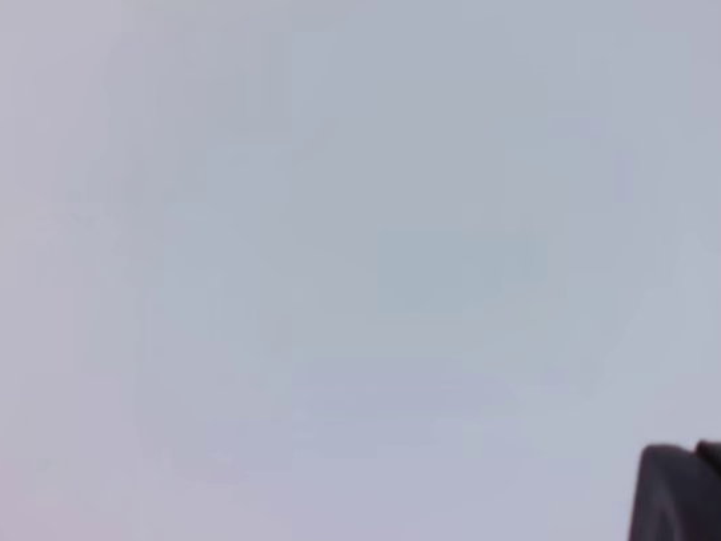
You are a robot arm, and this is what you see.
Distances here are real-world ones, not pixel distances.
d(the spot at (505,141), the spot at (624,403)) ... 0.173 m
distance between the spot at (597,411) and the spot at (533,224) ... 0.121 m
camera range to the spot at (505,141) ... 0.460 m
